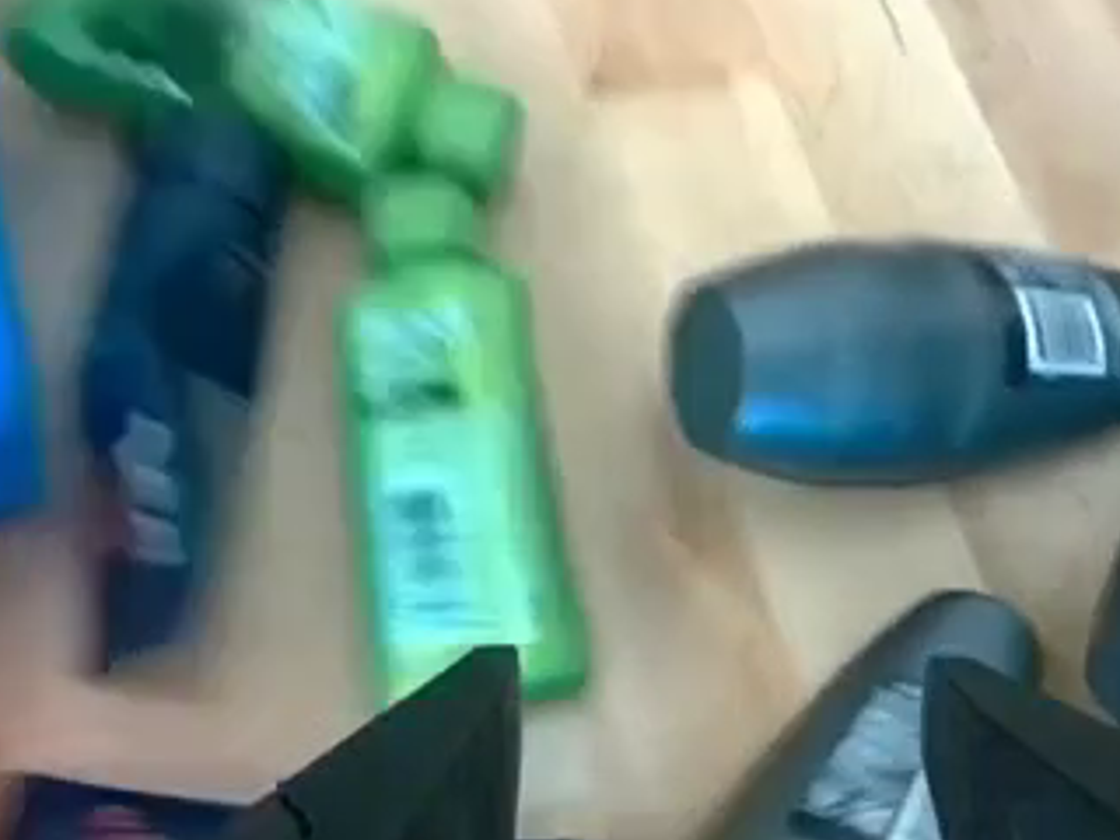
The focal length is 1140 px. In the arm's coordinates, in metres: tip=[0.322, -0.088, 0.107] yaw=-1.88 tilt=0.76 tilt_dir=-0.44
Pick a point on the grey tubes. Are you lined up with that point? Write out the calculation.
Grey tubes: pixel (929, 369)
Where the gripper would land if lowered straight down: (611, 830)
Gap right in the picture ~ 0.050 m
Gap up in the picture ~ 0.073 m
Picture right, in the arm's axes = (cos(yaw), sin(yaw)) = (cos(-1.88), sin(-1.88)) = (-0.304, -0.953)
Picture up, in the arm's axes = (-sin(yaw), cos(yaw)) = (0.953, -0.304)
Move = gap right * picture right + gap up * picture up = 0.050 * (-0.304, -0.953) + 0.073 * (0.953, -0.304) = (0.054, -0.070) m
Target = tip + move = (0.322, -0.088) + (0.054, -0.070) = (0.376, -0.158) m
Length of the move = sqrt(0.054**2 + (-0.070)**2) = 0.088 m
Lined up (within 0.02 m)? 0.088 >= 0.02, so no
